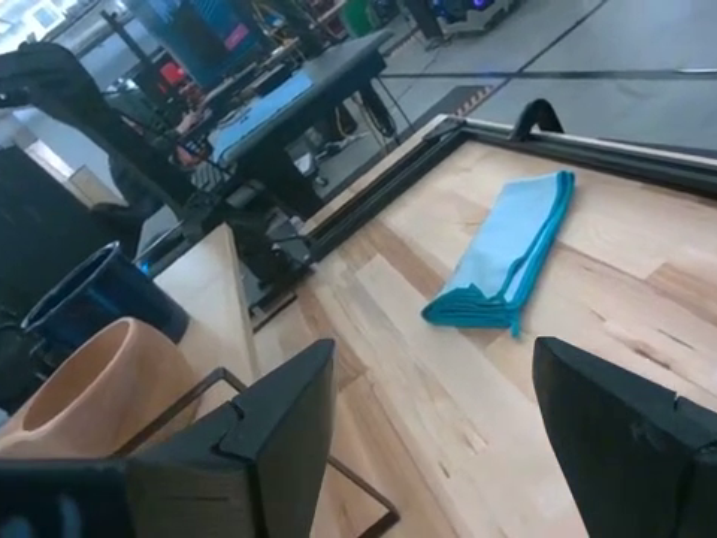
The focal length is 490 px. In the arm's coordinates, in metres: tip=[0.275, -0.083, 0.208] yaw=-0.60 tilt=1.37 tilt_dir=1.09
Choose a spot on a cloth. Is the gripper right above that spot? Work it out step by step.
Cloth: at (481, 298)
Spot straight below the gripper: below the image
Error right in the image ≈ -0.031 m
Error up in the image ≈ 0.270 m
Image right, in the arm's axes = (cos(yaw), sin(yaw)) = (cos(-0.60), sin(-0.60)) = (0.825, -0.565)
Image up, in the arm's axes = (-sin(yaw), cos(yaw)) = (0.565, 0.825)
Move = error right × image right + error up × image up = -0.031 × (0.825, -0.565) + 0.270 × (0.565, 0.825) = (0.127, 0.240) m
Target = tip + move = (0.275, -0.083) + (0.127, 0.240) = (0.402, 0.157) m
Distance to move = √(0.127² + 0.240²) = 0.272 m
Lined up (within 0.02 m)? 0.272 ≥ 0.02, so no
